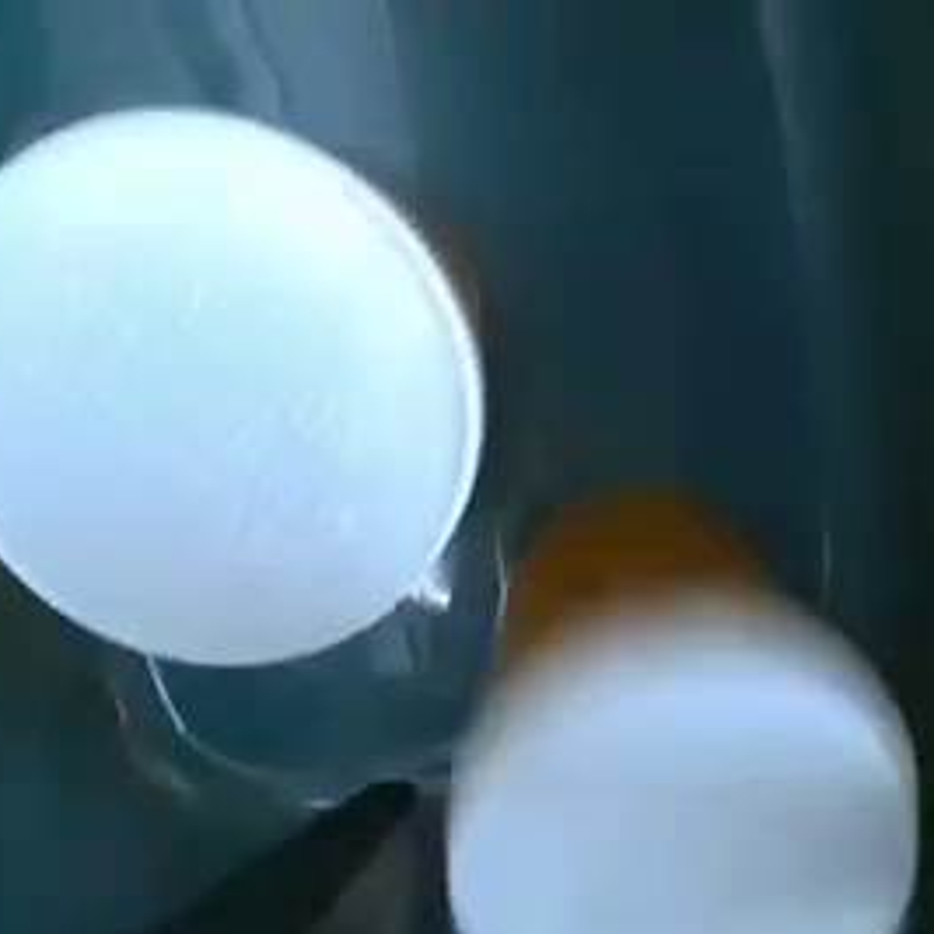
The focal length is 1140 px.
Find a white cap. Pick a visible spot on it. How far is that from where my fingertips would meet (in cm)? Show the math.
Where the fingertips would meet: pixel (699, 820), depth: about 10.9 cm
White cap: pixel (676, 841), depth: about 9.0 cm
Forward = object depth - fingertip depth = 9.0 - 10.9 = -1.9 cm
Right of the fingertips: about -0.4 cm
Down from the fingertips: about -0.2 cm
Total distance = sqrt(forward^2 + right^2 + down^2) = sqrt((-1.9)^2 + (-0.4)^2 + (-0.2)^2) = 2.0 cm
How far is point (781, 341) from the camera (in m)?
0.15
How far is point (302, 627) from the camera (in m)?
0.10
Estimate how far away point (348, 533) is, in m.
0.10
